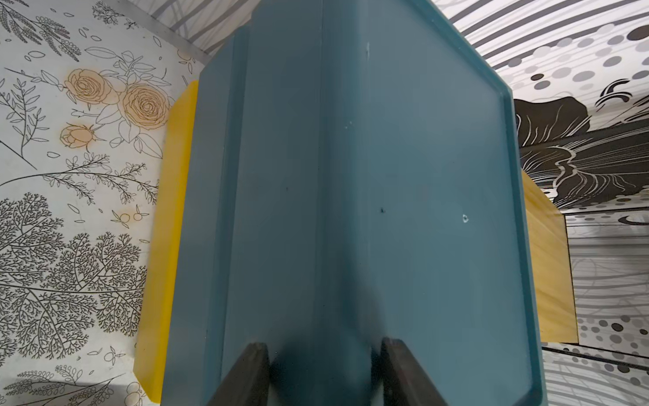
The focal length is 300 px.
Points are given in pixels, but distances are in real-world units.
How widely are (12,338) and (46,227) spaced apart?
0.068m

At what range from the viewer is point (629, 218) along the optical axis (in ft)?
1.828

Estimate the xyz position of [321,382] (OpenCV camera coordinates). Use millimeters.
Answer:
(-1, 44, 81)

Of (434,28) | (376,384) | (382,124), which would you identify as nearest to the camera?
(376,384)

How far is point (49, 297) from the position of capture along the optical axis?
8.19 inches

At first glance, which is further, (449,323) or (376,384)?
(449,323)

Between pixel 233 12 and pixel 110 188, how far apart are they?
185 mm

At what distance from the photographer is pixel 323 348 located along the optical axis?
82 millimetres

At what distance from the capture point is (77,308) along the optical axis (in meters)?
0.218

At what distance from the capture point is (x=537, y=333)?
200 millimetres

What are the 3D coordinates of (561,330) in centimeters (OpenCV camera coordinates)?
(35.6, 17.8, 46.0)

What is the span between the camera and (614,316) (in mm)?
625

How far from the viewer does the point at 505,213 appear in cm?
20.0

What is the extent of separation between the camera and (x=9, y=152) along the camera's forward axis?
199mm

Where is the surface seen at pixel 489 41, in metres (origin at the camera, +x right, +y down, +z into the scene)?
(0.156, -0.143, 0.273)

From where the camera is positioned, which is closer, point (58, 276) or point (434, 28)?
point (434, 28)

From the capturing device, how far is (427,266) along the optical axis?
0.131 metres

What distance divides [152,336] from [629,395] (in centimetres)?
84.3

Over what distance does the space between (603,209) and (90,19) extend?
0.789 m

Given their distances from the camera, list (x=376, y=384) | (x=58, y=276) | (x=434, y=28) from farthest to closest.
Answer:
(x=58, y=276) > (x=434, y=28) > (x=376, y=384)

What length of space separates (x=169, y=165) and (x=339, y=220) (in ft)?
0.681

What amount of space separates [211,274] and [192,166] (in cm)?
8.3

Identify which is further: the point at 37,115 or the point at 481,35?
the point at 481,35
